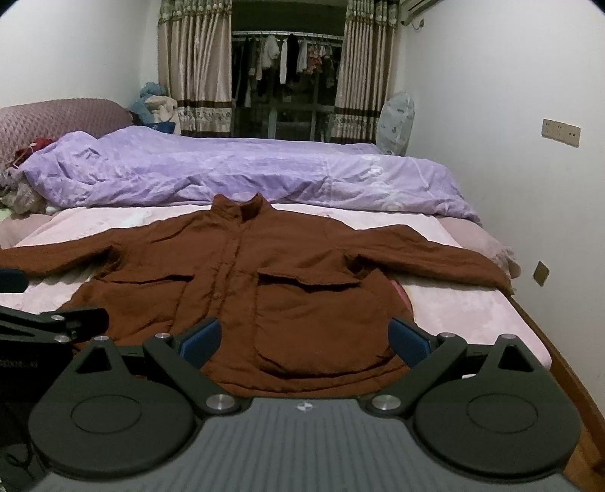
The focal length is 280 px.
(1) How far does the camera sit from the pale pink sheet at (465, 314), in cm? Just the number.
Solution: 39.4
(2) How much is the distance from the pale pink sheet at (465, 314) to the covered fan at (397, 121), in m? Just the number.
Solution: 2.403
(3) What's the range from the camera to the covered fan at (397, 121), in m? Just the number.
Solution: 2.308
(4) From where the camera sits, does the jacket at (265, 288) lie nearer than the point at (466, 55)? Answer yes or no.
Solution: Yes.
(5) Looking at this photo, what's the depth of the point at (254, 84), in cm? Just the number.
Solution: 276.2
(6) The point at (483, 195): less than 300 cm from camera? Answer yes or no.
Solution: Yes.
